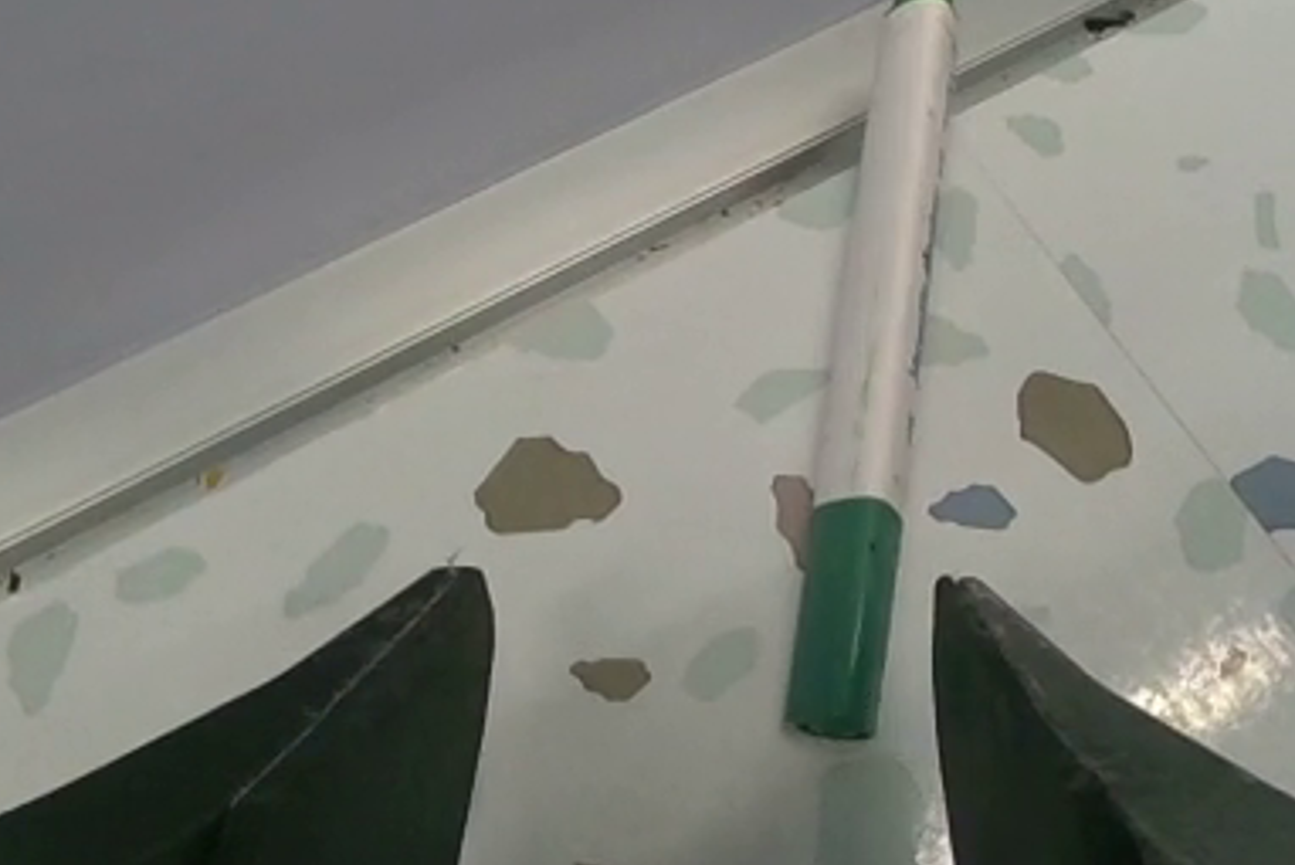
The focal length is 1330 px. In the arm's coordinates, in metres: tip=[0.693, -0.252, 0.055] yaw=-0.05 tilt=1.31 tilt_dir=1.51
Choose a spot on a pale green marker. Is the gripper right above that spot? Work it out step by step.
Pale green marker: pixel (852, 547)
Spot straight below the gripper: (711, 680)
Error right in the picture: about 0.018 m
Error up in the picture: about 0.016 m
Picture right, in the arm's axes = (cos(yaw), sin(yaw)) = (cos(-0.05), sin(-0.05)) = (0.999, -0.050)
Picture up, in the arm's axes = (-sin(yaw), cos(yaw)) = (0.050, 0.999)
Move = error right * picture right + error up * picture up = 0.018 * (0.999, -0.050) + 0.016 * (0.050, 0.999) = (0.019, 0.015) m
Target = tip + move = (0.693, -0.252) + (0.019, 0.015) = (0.712, -0.237) m
Distance to move = sqrt(0.019^2 + 0.015^2) = 0.024 m
Lined up (within 0.02 m)? 0.024 >= 0.02, so no
